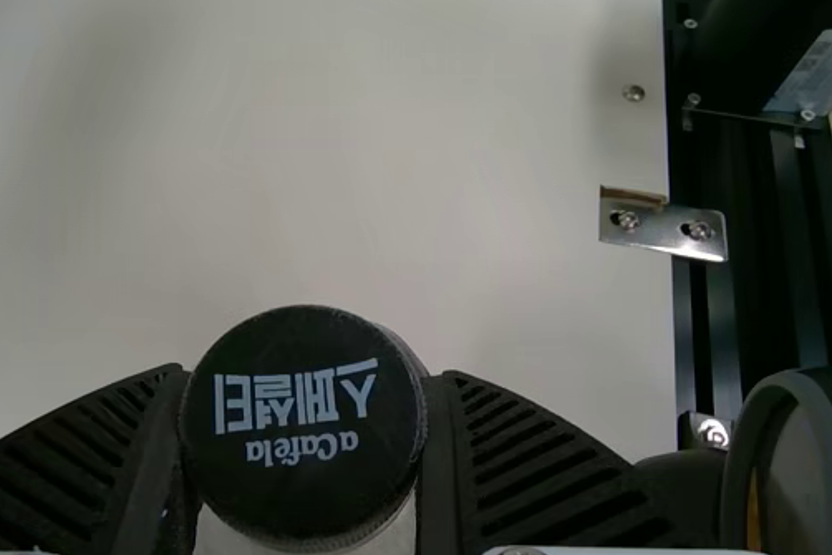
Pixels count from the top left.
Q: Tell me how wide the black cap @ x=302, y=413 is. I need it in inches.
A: 1.6
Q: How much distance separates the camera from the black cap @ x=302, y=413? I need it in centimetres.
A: 10.4
